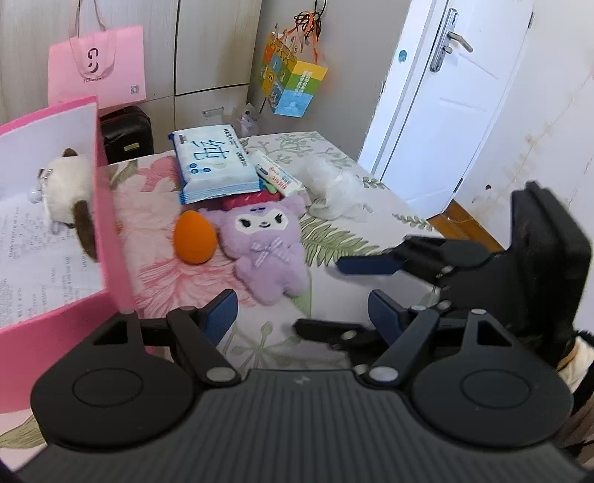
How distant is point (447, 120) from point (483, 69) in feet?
0.96

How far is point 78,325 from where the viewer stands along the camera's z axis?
9.0 cm

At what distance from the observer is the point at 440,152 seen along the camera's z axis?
1.03 meters

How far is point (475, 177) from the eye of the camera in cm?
135.3

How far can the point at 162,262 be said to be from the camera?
23.4 cm

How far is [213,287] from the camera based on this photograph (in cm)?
23.0

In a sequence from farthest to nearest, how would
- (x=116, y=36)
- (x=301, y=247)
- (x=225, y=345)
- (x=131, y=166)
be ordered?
(x=116, y=36)
(x=131, y=166)
(x=301, y=247)
(x=225, y=345)

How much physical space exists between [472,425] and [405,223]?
1.108 ft

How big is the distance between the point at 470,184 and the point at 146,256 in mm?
1659

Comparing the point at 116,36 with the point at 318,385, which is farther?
the point at 116,36

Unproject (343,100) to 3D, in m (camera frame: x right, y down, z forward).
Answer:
(0.127, -0.378, 0.744)

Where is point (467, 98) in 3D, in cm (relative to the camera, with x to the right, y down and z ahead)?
(66.4, -51.7, 85.7)

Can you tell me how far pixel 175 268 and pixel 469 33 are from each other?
102.2 cm

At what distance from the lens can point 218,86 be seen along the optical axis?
99.5 centimetres

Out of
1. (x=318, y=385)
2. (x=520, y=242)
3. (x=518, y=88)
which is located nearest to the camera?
(x=318, y=385)

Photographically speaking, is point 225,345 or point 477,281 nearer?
point 477,281

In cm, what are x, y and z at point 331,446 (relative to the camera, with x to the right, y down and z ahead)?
(0.6, 4.0, 3.9)

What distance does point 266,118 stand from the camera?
1088 millimetres

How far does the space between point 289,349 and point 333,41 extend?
0.82m

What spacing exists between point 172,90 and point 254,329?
0.99 m

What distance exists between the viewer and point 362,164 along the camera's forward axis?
81.4 centimetres

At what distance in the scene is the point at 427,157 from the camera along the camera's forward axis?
39.12 inches

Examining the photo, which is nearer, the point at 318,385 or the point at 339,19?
the point at 318,385
